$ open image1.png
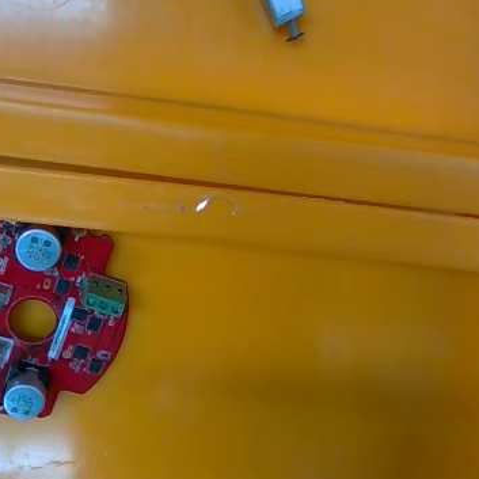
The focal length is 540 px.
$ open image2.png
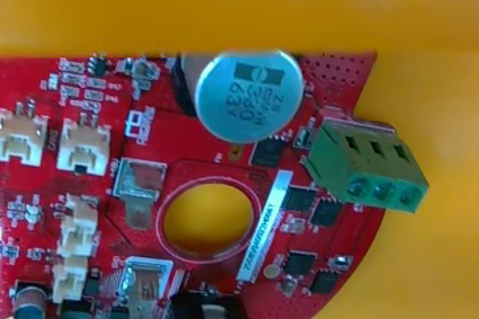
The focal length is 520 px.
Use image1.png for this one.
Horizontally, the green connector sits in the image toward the left.
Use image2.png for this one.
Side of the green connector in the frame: right.
